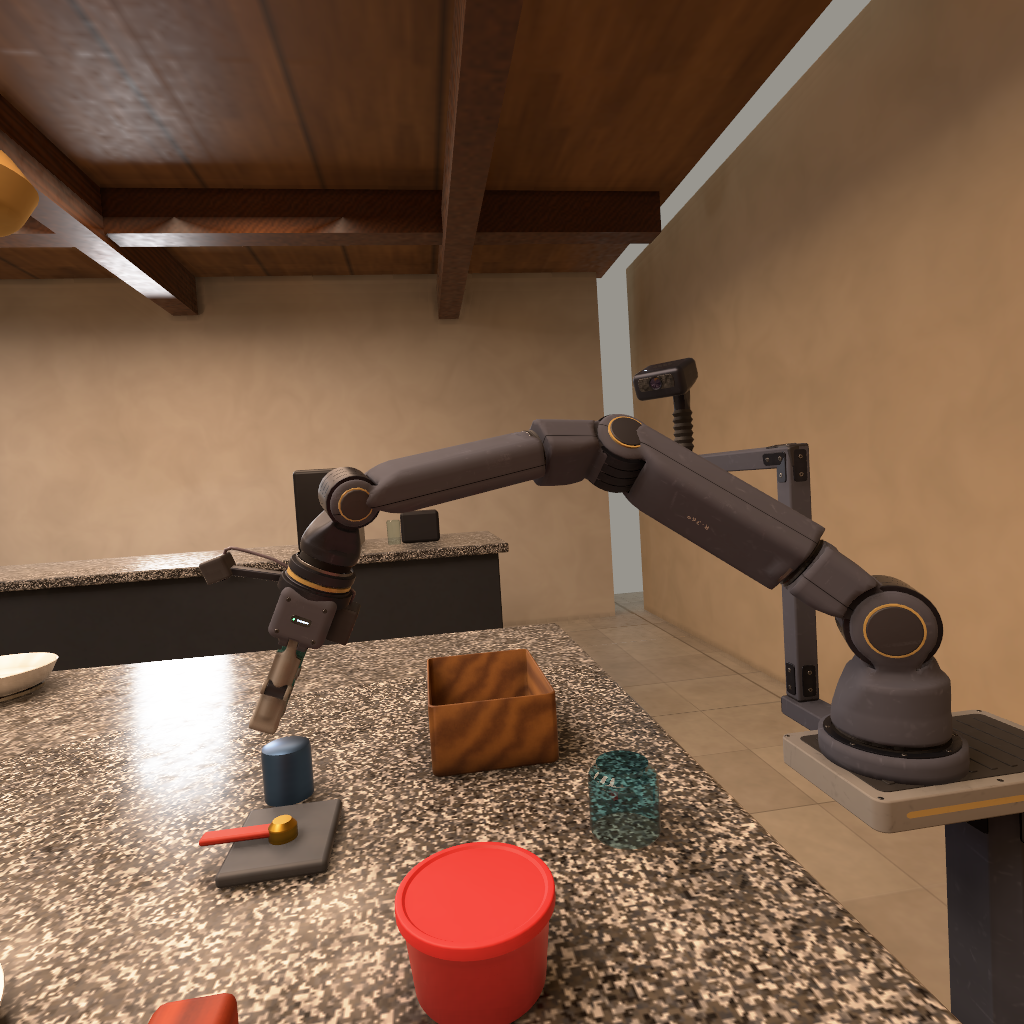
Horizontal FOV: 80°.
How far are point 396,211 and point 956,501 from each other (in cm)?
344.9

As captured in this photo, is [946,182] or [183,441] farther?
[183,441]

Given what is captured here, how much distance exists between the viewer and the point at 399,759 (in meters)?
0.805

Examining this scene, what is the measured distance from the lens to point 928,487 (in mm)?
2521

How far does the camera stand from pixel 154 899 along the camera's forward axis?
1.800ft

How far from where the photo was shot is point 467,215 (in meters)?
3.413

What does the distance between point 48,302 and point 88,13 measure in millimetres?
3409

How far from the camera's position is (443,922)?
1.333 ft

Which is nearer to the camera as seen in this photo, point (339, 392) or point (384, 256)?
point (384, 256)

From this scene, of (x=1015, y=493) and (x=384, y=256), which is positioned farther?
(x=384, y=256)

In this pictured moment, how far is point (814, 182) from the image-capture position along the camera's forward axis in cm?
309.0

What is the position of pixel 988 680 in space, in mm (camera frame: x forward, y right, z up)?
(2308, 1807, -639)

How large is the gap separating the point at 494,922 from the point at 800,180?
376.7cm

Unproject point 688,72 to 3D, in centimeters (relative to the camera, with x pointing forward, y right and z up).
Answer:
(292.5, 84.8, 211.2)

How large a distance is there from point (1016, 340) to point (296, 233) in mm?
3712

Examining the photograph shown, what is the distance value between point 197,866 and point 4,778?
17.43 inches

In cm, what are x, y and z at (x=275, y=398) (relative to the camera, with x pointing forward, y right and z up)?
(526.8, -204.7, 98.3)

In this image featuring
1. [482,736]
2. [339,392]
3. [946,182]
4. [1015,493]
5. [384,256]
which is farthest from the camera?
[339,392]

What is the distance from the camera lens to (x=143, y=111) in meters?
2.960

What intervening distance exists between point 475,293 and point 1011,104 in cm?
401.3

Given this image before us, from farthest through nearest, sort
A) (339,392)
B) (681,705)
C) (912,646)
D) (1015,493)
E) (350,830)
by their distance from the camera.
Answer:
1. (339,392)
2. (681,705)
3. (1015,493)
4. (350,830)
5. (912,646)

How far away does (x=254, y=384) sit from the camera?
17.189 feet

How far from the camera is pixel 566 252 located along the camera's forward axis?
16.783ft
